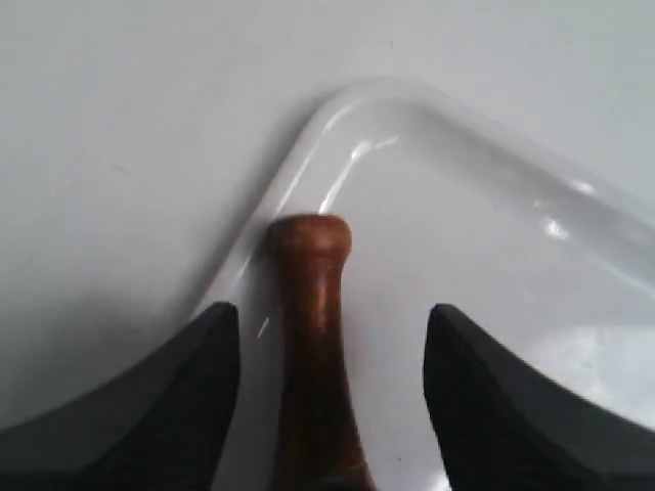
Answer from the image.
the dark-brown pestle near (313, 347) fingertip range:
1.1 cm
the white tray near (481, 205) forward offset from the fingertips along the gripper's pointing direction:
5.3 cm
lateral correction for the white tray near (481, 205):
Right
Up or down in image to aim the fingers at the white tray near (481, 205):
Up
